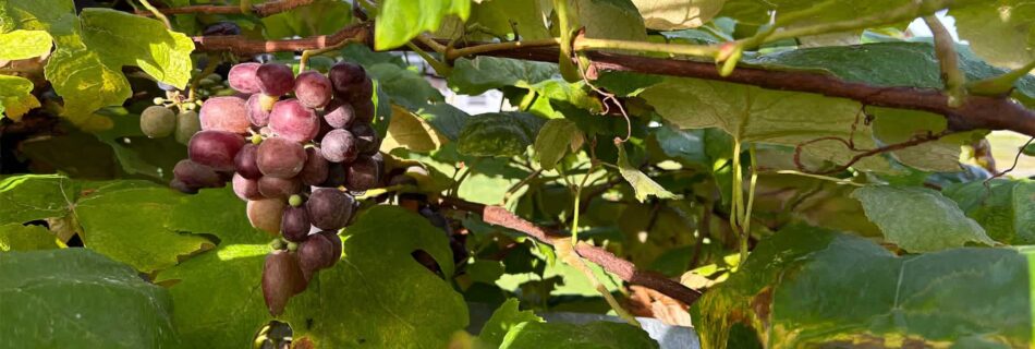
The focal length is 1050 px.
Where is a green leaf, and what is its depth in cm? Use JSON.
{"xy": [766, 117], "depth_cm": 40.8}
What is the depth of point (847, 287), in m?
0.331
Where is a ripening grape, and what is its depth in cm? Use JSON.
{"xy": [281, 280], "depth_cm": 41.1}
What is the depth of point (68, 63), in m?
0.440
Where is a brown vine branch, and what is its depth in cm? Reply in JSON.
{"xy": [581, 249], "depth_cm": 47.2}
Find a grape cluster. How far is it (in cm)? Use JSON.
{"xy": [289, 160], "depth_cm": 40.5}
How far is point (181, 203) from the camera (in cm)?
47.3
